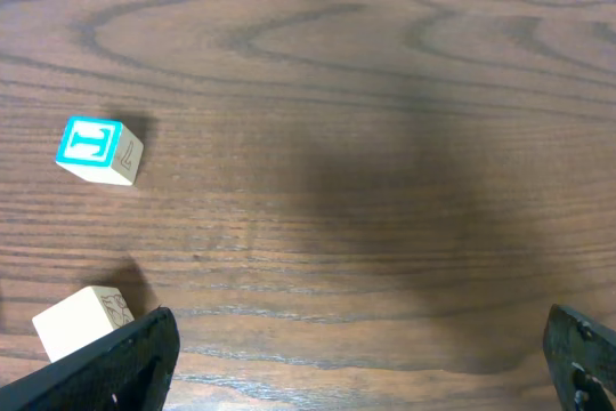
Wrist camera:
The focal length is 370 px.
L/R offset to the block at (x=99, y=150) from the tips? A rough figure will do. Left: 15 cm.
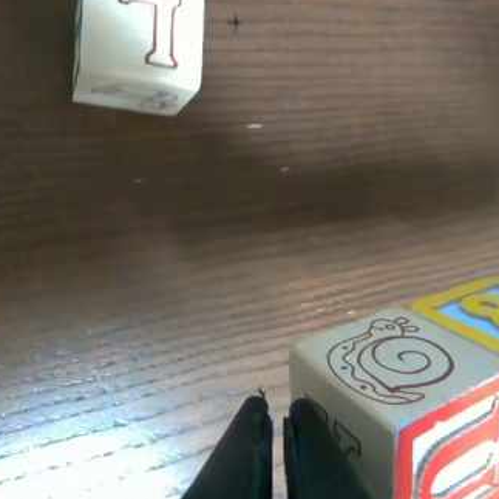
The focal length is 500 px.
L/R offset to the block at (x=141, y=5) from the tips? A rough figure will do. Left: 3 cm.
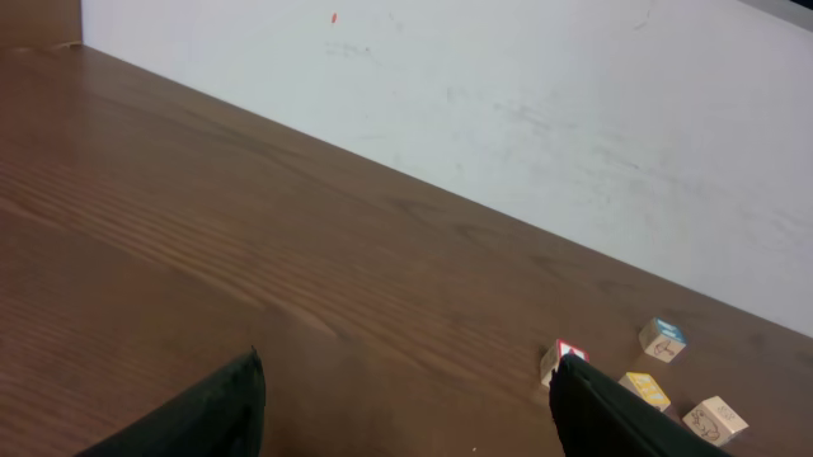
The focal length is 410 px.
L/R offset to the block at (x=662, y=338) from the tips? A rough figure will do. Right: 27 cm.
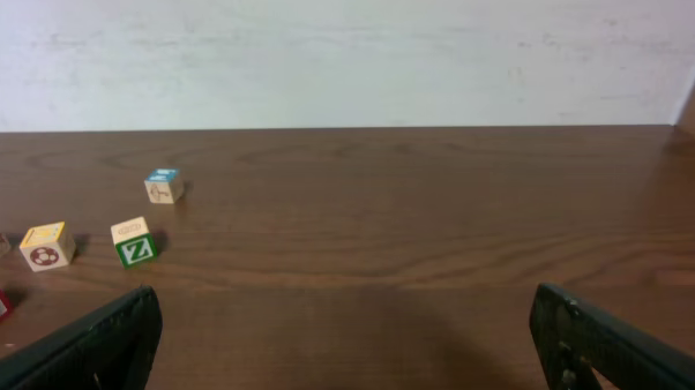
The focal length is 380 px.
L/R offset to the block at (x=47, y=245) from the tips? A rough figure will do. Left: 26 cm.
